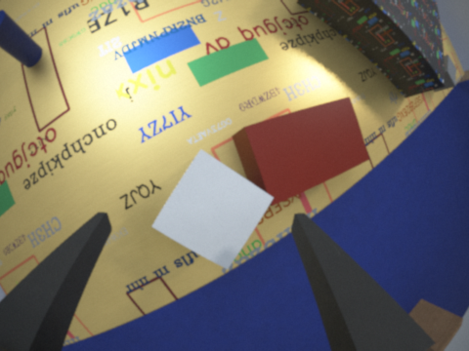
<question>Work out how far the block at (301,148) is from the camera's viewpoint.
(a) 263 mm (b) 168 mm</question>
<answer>b</answer>
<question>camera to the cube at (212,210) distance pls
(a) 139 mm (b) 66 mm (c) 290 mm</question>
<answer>a</answer>
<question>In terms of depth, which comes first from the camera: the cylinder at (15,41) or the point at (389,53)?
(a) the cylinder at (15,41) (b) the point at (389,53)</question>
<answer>a</answer>
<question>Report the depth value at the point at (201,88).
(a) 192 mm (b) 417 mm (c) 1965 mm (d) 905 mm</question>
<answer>a</answer>
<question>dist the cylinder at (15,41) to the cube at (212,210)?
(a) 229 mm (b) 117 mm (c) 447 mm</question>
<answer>a</answer>
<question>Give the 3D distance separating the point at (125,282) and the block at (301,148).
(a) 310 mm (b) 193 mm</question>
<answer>b</answer>
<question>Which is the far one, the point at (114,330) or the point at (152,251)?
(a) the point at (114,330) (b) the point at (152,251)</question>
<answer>a</answer>
